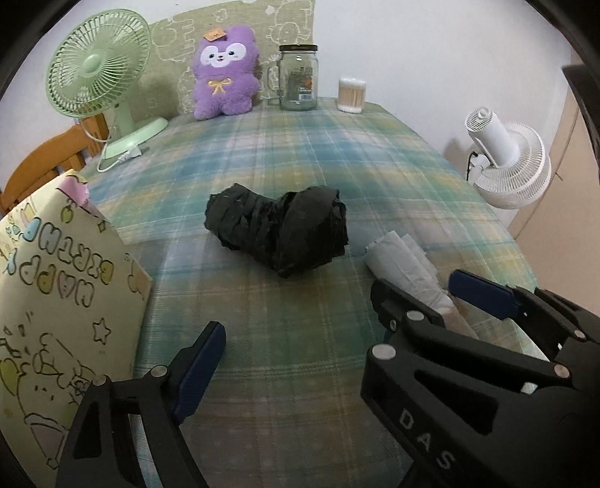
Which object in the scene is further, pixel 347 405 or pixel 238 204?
pixel 238 204

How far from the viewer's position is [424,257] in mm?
135

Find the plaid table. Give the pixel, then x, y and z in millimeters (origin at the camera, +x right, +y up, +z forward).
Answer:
[338,169], at (37, 98, 226)

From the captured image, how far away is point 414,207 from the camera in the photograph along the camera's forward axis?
191 mm

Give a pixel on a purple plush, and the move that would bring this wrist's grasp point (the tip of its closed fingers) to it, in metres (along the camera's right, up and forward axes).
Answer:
[225, 81], offset (-0.143, 0.373, 0.183)

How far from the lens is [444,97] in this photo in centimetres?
42.7

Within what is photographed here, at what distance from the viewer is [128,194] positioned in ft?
0.698

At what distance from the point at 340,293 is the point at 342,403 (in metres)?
0.064

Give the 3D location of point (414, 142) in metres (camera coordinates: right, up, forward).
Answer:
(0.179, 0.191, 0.300)

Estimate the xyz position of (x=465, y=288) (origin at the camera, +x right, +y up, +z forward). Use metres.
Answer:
(0.106, -0.017, 0.122)

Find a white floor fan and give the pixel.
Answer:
(506, 161)

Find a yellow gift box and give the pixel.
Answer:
[56,300]

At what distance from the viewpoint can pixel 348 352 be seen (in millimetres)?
115

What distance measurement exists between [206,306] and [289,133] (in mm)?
266

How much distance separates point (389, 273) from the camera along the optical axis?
127 mm

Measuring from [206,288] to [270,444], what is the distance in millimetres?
99

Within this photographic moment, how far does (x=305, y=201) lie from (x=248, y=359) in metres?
0.089

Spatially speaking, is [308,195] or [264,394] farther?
[308,195]

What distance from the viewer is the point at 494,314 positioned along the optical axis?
0.326 ft

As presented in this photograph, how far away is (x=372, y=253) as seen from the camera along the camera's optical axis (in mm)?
136

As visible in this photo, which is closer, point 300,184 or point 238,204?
point 238,204
